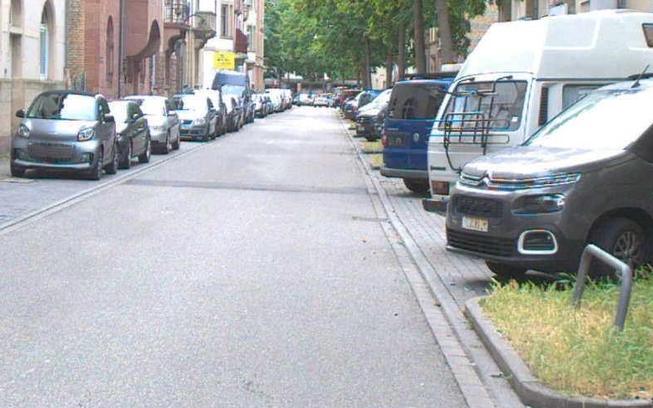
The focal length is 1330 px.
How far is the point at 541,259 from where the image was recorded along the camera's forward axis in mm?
11232

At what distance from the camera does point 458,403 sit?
23.9 feet

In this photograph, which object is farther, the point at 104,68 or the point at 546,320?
the point at 104,68

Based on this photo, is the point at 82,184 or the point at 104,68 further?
the point at 104,68

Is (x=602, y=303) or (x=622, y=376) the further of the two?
(x=602, y=303)

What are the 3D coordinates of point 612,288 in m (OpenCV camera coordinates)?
(2.07, 0.58, 10.08)

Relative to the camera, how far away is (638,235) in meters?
11.5

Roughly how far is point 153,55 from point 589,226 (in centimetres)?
4021

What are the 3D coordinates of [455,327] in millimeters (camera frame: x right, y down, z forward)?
(918, 843, 9882)

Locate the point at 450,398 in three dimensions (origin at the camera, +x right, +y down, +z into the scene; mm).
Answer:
(651, 983, 7313)

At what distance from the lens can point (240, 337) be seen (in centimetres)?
923

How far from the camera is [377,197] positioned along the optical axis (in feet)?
75.9

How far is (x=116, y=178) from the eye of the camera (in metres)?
25.1

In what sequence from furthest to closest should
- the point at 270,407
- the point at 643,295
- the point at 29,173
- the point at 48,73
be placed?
the point at 48,73, the point at 29,173, the point at 643,295, the point at 270,407

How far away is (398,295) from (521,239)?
3.65 feet

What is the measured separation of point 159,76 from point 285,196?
36133 millimetres

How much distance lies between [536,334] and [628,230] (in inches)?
121

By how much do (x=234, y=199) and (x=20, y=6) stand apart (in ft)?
40.8

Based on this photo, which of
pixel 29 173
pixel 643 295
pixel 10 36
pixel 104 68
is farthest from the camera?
pixel 104 68

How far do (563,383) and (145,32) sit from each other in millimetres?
40374

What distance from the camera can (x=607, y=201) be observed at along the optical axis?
11.3 metres

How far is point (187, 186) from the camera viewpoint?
24030 mm

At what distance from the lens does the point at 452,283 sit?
12.3 meters
